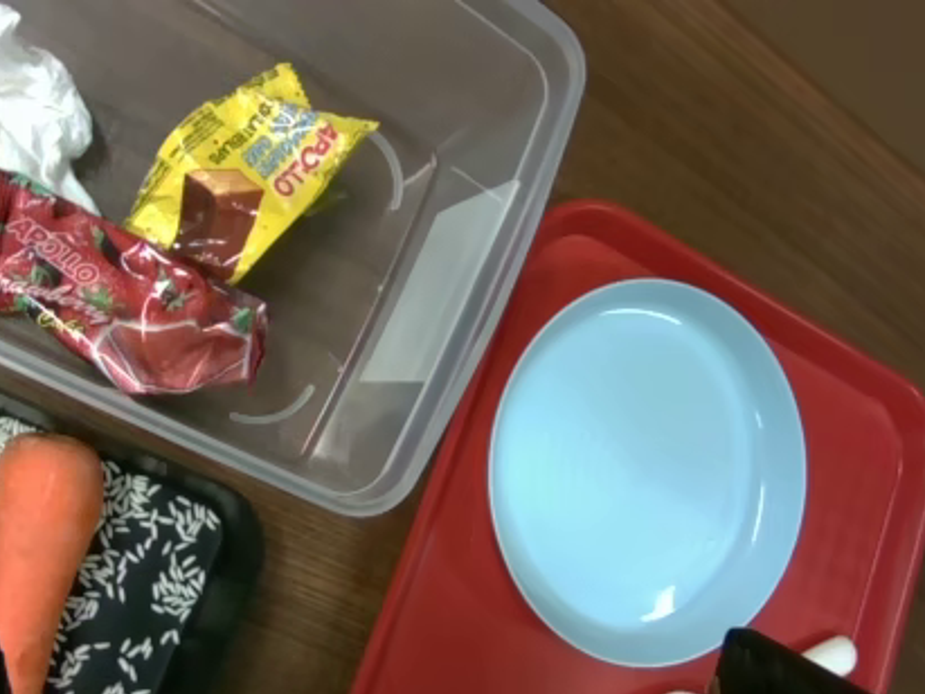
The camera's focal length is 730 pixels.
Operator: In a sideways sweep starting at the far left edge of the camera view, does the gripper line up with the red wrapper at pixel [156, 323] after or before its current spot?
1. after
2. before
Robot: 2
Operator: Discarding the one that sits higher in the picture, which of the yellow wrapper at pixel [257, 149] or the red wrapper at pixel [156, 323] is kept?
1. the red wrapper
2. the yellow wrapper
Robot: 1
Operator: If you stood behind the camera looking the way it points, which hand would be on the side of the red wrapper at pixel [156, 323]: right or left?
1. left
2. right
Robot: 1
